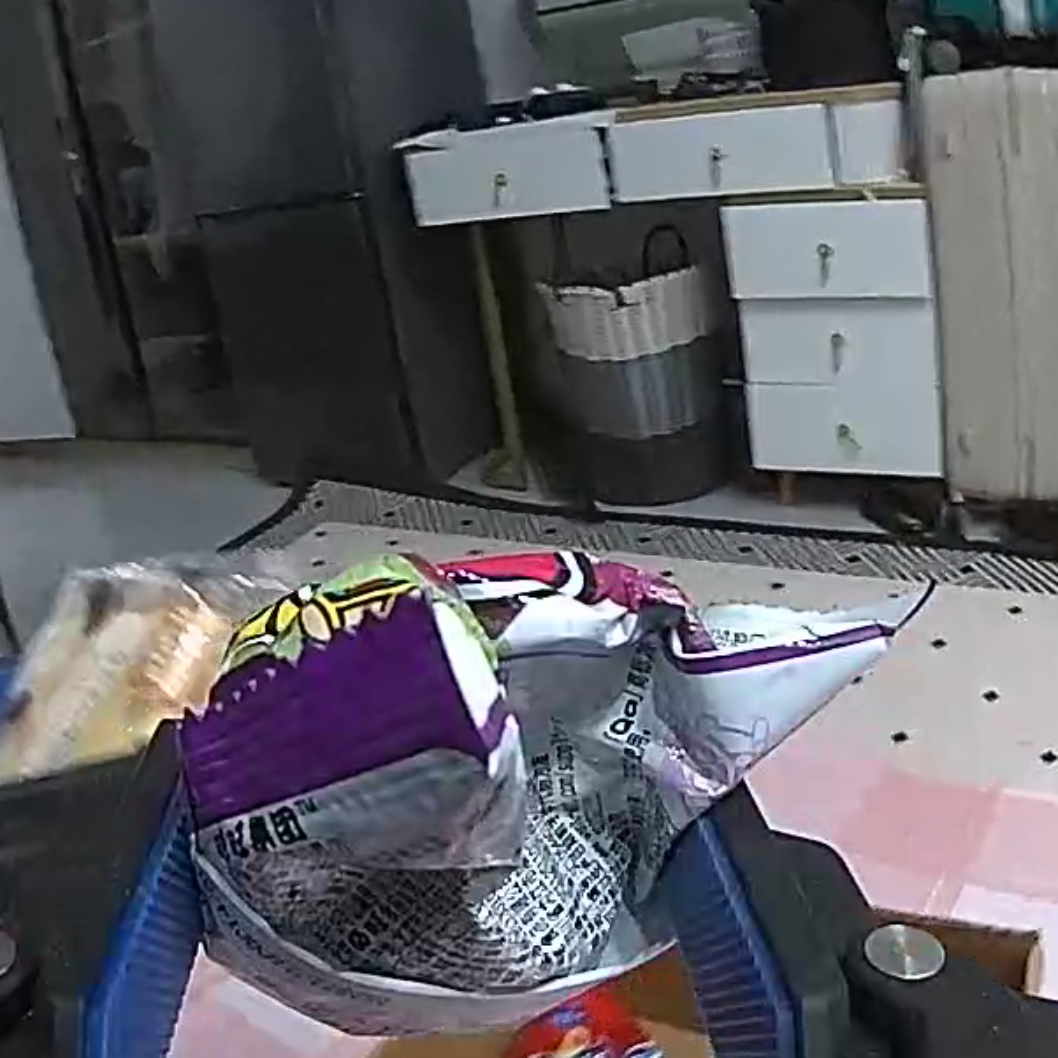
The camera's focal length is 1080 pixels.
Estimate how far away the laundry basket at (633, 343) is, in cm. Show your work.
Actual span ~ 51.1 cm
Edge pixels: (622, 276), (664, 500)
Span in the image = sqrt((664 - 622)**2 + (500 - 276)**2) = 228 px
Depth = focal length * actual span / span in the image = 1080 * 51.1 / 228 = 242.1 cm
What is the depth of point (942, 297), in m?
1.811
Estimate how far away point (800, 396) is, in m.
2.102
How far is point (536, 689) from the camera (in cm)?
10.6
